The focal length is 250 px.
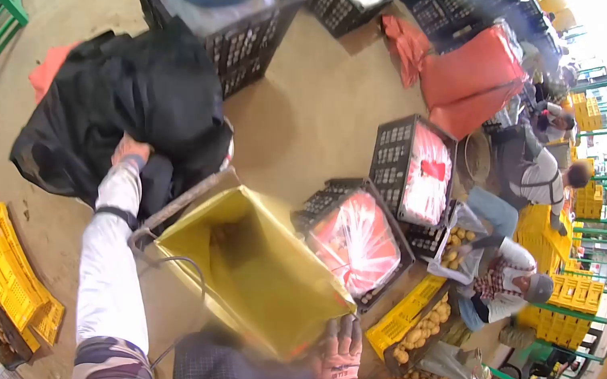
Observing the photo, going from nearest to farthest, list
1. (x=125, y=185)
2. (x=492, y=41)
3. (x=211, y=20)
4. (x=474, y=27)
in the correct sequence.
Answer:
(x=125, y=185) < (x=211, y=20) < (x=492, y=41) < (x=474, y=27)

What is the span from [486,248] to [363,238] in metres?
1.072

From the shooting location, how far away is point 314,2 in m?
1.054

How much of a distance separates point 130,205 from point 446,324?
1963 millimetres

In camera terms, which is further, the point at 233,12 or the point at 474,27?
the point at 474,27

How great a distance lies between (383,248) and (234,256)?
1.948 feet

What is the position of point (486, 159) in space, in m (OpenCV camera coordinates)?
(1.403, -0.214, 1.505)

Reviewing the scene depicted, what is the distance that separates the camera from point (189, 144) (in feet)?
1.570

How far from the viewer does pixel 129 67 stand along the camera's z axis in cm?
41.4

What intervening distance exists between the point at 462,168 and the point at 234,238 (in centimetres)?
159.2

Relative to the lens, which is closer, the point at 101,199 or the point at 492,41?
the point at 101,199

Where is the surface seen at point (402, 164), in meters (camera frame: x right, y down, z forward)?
(0.446, -0.109, 1.047)

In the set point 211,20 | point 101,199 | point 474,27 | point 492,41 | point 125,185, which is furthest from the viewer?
point 474,27

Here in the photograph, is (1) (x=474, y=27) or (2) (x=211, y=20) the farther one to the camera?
(1) (x=474, y=27)

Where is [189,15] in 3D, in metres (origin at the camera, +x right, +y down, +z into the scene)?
(-0.278, -0.426, 0.445)

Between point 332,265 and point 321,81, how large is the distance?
2.840 ft

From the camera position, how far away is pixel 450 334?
4.814ft

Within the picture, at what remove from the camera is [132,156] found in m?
0.414

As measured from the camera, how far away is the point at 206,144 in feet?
1.642

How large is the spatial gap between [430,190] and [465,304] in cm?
104.8

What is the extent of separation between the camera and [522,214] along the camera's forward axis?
1807mm

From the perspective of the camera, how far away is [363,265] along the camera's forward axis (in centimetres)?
95.7

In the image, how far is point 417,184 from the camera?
1052mm
